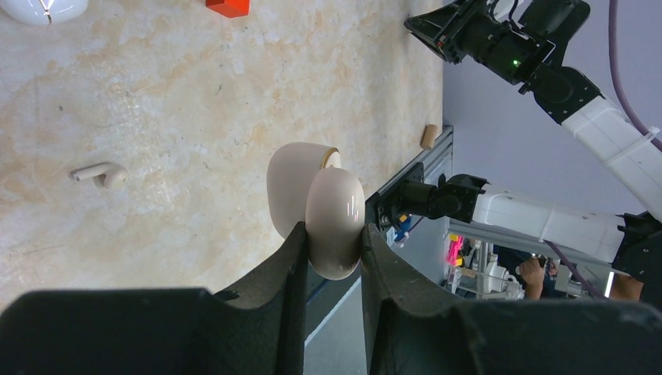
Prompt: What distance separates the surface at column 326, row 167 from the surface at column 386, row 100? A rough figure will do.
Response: About 46 centimetres

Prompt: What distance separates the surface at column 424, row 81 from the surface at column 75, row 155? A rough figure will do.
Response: About 61 centimetres

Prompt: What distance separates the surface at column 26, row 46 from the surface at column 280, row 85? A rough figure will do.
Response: About 21 centimetres

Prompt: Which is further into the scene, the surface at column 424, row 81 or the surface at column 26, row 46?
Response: The surface at column 424, row 81

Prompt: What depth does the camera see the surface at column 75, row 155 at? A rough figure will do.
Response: About 22 centimetres

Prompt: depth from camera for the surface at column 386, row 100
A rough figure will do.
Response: About 57 centimetres

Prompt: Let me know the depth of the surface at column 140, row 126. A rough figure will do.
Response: About 26 centimetres

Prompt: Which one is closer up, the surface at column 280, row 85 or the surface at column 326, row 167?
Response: The surface at column 326, row 167

